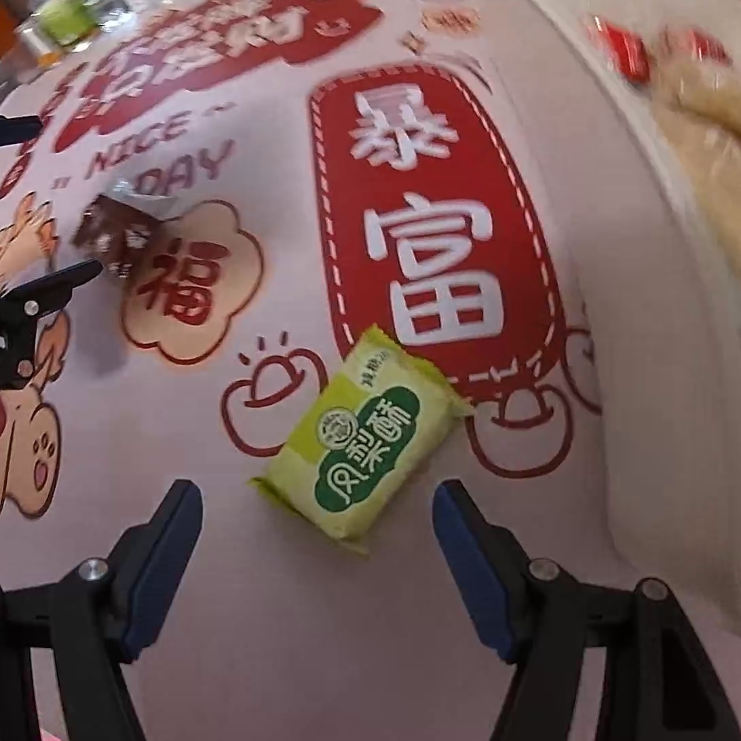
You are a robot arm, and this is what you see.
is the green packet at (389,407) thinner than 0.87in across
(yes/no)
No.
Depth reading at the green packet at (389,407) (inches)? No need to be exact. Reply in plain English.
Maybe 5in.
